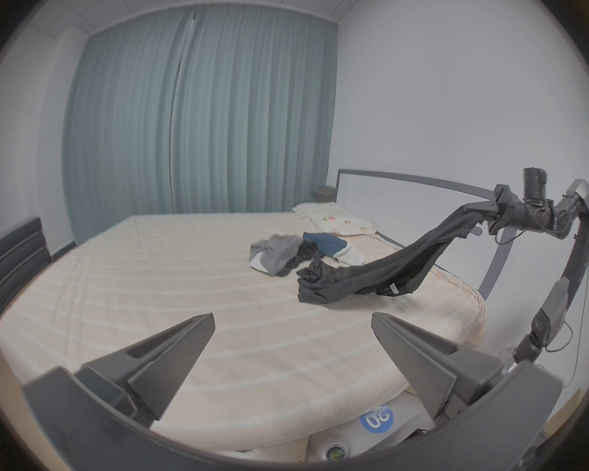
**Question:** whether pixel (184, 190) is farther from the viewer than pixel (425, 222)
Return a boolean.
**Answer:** true

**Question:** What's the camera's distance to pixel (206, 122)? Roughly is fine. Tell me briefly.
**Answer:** Looks like 4 feet.

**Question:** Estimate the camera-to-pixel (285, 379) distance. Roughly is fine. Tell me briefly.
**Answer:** Estimated at 1 foot.

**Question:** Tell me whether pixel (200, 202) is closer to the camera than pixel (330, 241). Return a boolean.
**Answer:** false

